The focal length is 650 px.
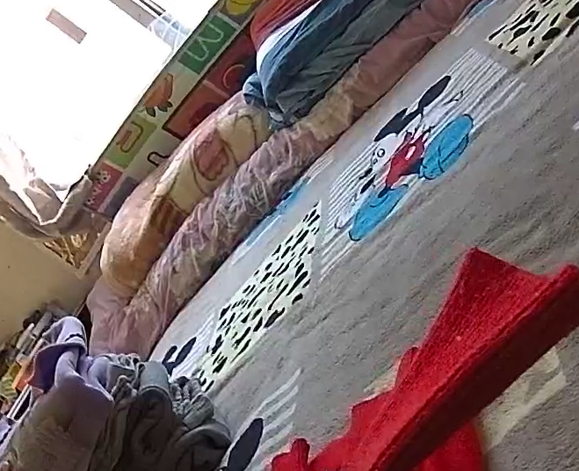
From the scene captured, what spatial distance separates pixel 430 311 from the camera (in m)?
0.435

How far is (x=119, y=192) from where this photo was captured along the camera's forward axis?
1859 mm

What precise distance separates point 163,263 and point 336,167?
565mm

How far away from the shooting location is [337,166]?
105.6cm

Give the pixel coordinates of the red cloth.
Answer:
[458, 373]

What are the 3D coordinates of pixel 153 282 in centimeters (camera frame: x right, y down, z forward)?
(-31.4, 10.3, 148.4)

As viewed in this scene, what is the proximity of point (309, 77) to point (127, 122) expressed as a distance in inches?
27.61

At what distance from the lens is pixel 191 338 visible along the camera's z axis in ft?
3.739

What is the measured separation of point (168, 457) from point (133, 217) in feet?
3.575

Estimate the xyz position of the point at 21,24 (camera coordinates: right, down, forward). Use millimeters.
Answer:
(-811, -654, 1792)

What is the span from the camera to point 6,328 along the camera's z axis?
2201 mm

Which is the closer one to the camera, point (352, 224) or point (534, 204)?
point (534, 204)

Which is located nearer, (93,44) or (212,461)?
(212,461)

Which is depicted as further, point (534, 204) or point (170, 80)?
point (170, 80)

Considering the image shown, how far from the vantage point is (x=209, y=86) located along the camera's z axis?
1.735 meters

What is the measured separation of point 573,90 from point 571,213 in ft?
0.536

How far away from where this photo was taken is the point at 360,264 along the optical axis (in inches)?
24.43

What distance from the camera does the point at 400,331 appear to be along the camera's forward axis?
1.476 feet
